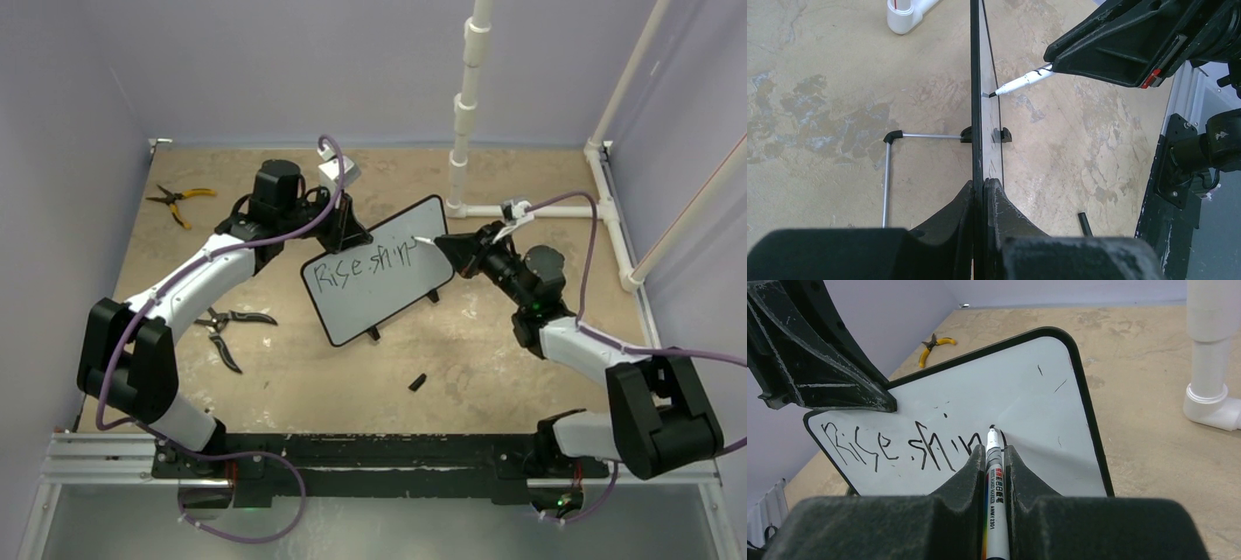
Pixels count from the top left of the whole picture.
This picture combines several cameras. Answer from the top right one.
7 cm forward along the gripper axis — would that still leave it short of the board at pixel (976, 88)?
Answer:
no
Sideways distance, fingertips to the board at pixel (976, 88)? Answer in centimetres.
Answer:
Should be 0.4 cm to the left.
